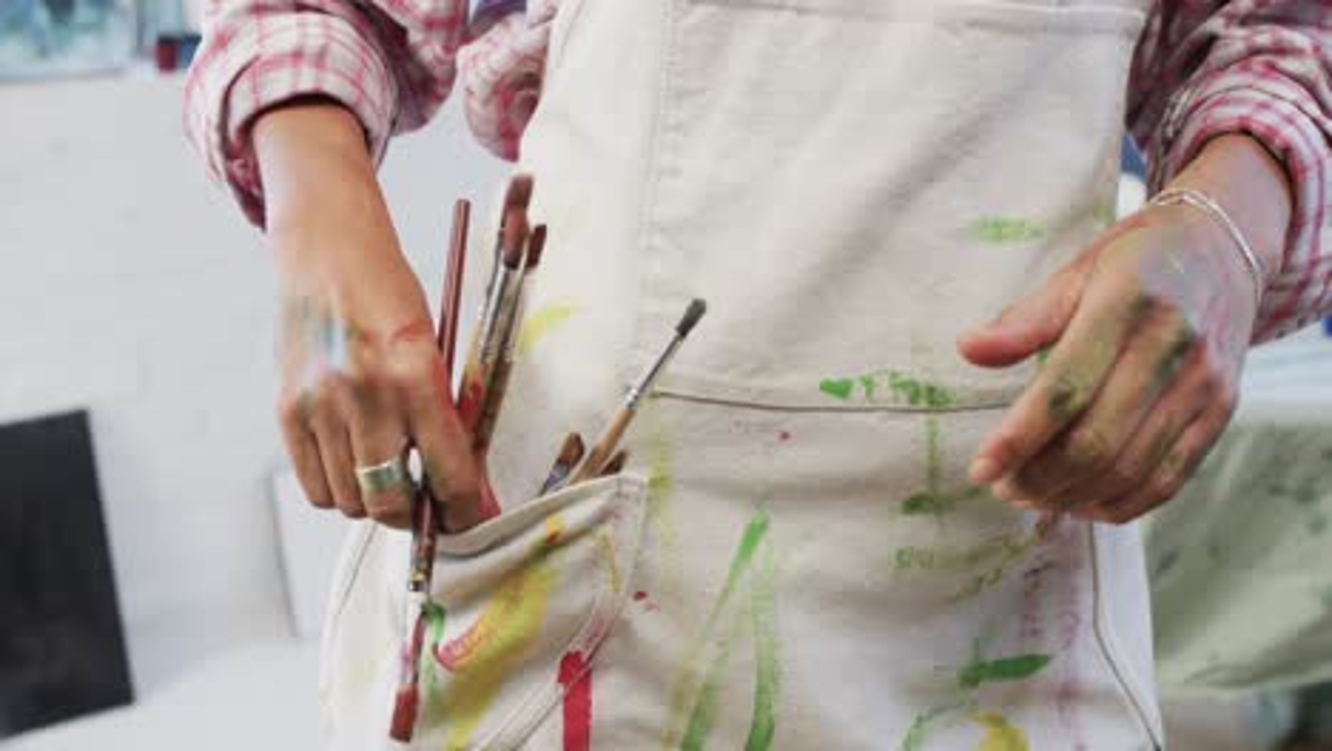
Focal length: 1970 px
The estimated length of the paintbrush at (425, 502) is 22.9 cm.
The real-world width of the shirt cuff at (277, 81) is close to 9.2 cm.
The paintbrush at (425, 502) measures 1.0 cm across.
